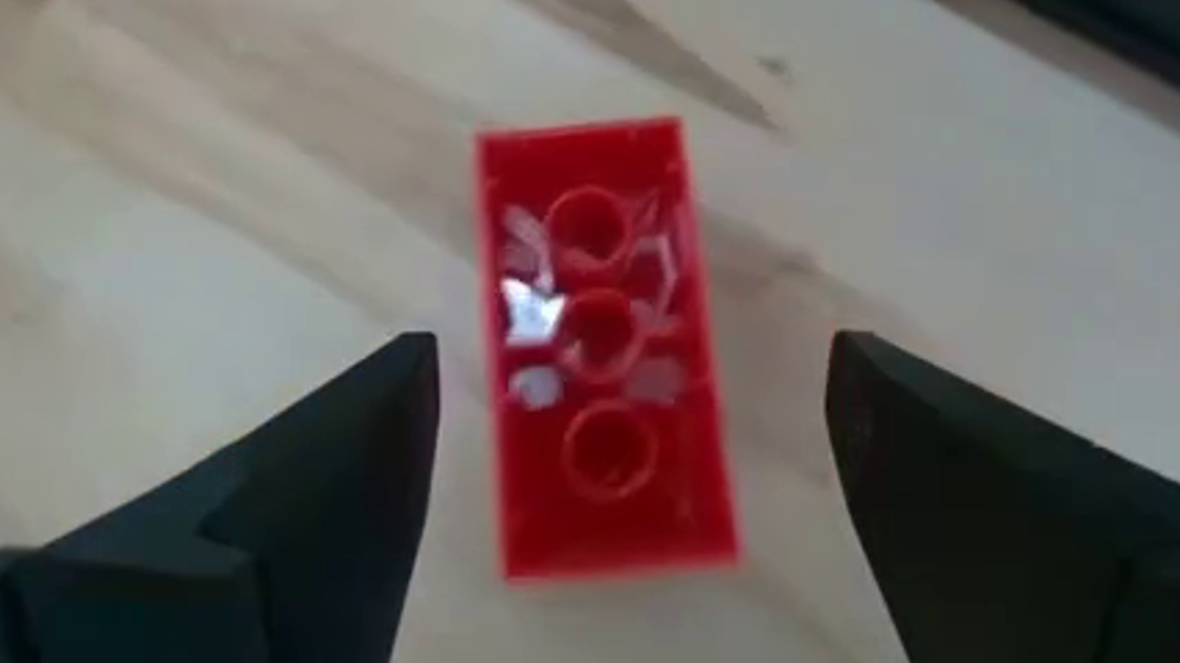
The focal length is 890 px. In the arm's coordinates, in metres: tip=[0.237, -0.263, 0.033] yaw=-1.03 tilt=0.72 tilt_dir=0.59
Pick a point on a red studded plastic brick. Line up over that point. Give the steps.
Red studded plastic brick: pixel (606, 393)
Going straight down, the gripper lands at: (635, 397)
Gap right in the picture ≈ -0.004 m
Gap up in the picture ≈ 0.000 m
Picture right, in the arm's axes = (cos(yaw), sin(yaw)) = (cos(-1.03), sin(-1.03)) = (0.515, -0.857)
Picture up, in the arm's axes = (-sin(yaw), cos(yaw)) = (0.857, 0.515)
Move = gap right × picture right + gap up × picture up = -0.004 × (0.515, -0.857) + 0.000 × (0.857, 0.515) = (-0.002, 0.003) m
New position = tip + move = (0.237, -0.263) + (-0.002, 0.003) = (0.235, -0.260) m
Length of the move = √((-0.002)² + 0.003²) = 0.004 m
Already lined up (within 0.02 m)? 0.004 < 0.02, so yes
